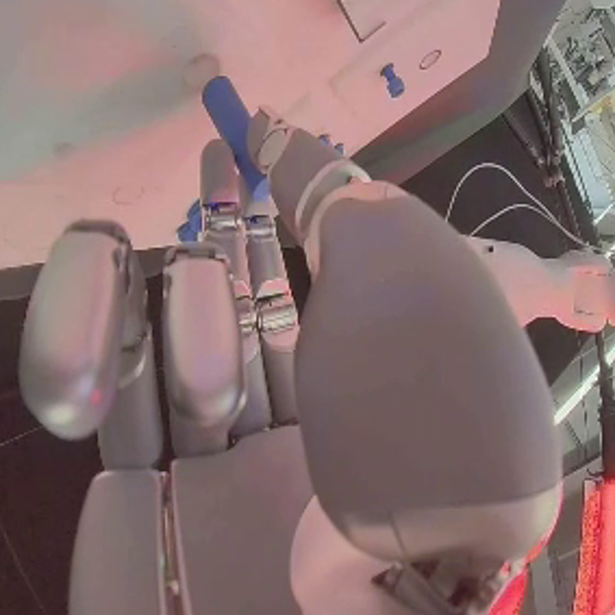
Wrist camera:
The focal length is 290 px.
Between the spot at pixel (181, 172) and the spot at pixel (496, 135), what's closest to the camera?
The spot at pixel (181, 172).
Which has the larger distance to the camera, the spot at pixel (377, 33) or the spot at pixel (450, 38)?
The spot at pixel (450, 38).
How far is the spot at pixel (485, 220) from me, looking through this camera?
63 centimeters.
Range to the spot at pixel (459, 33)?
19 centimeters.
